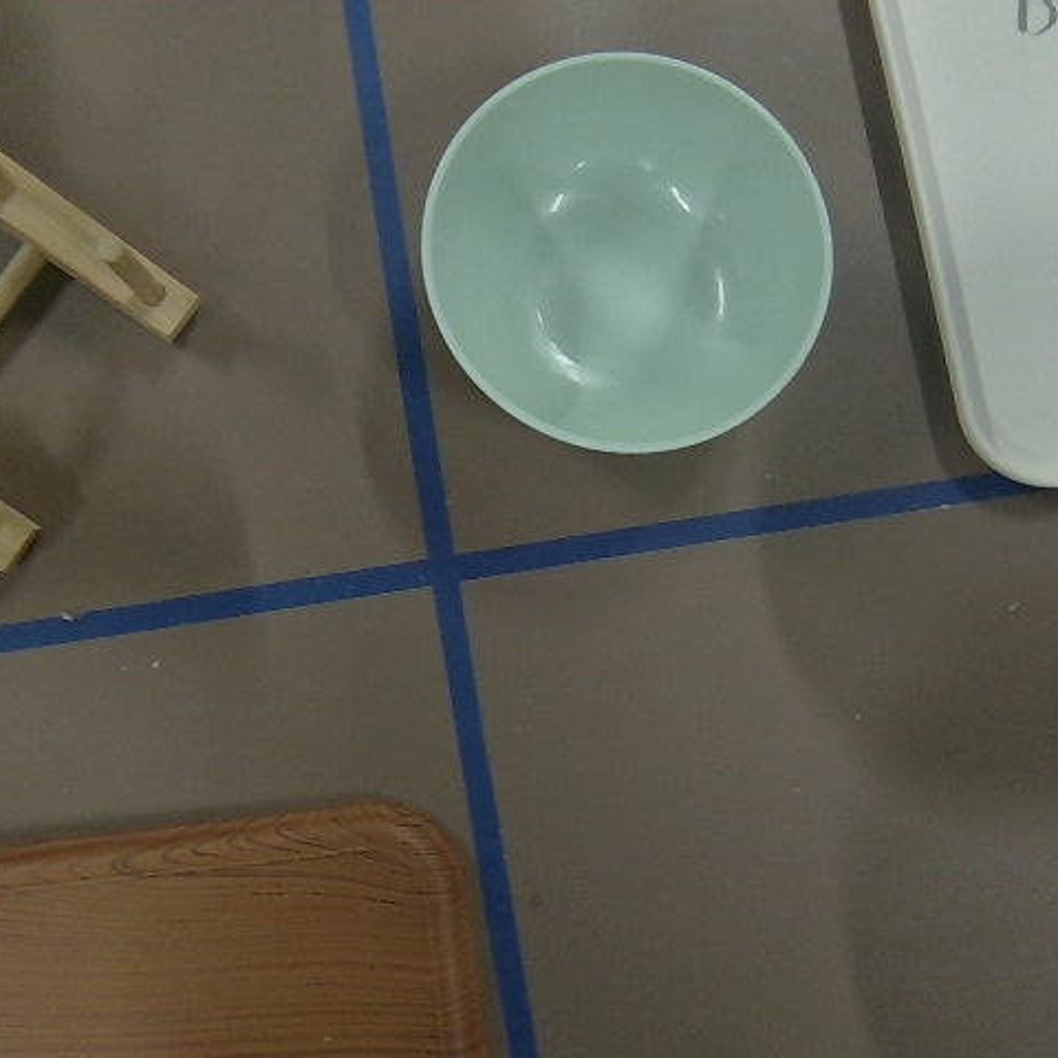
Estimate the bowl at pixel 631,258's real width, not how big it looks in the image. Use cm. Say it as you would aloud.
Thirteen centimetres
